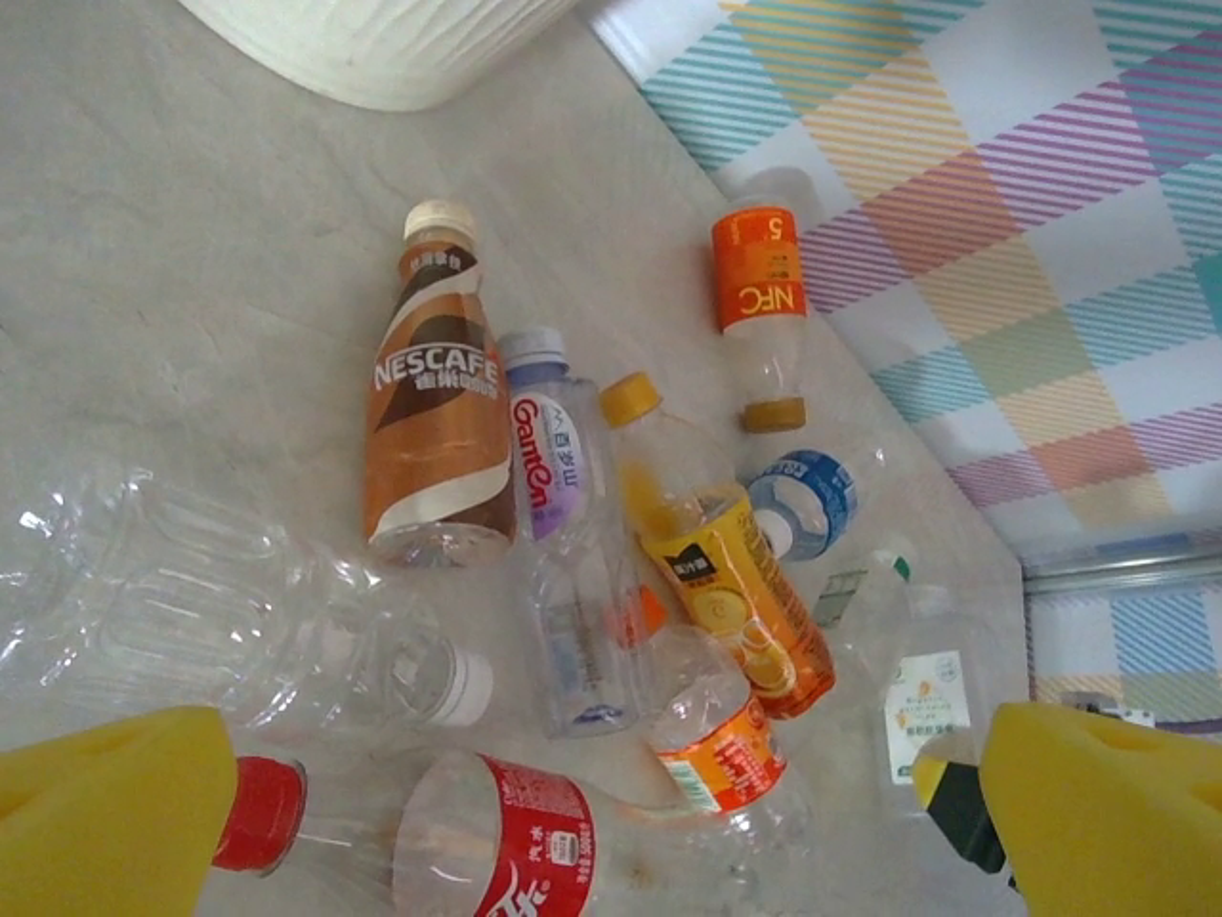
Operator: Towing the brown coffee bottle located at (438,409) and the orange juice bottle located at (757,285) away from the lens together, is the orange juice bottle located at (757,285) the trailing one?
Robot: no
Operator: If a plate must go to the right of both the orange juice bottle located at (757,285) and the brown coffee bottle located at (438,409) in the image, which one must it go beside, the brown coffee bottle located at (438,409) or the orange juice bottle located at (757,285)?
Robot: the orange juice bottle
Operator: To widen the gap between the orange juice bottle located at (757,285) and the brown coffee bottle located at (438,409), which way in the picture should the orange juice bottle located at (757,285) be slid, right or left?
Robot: right
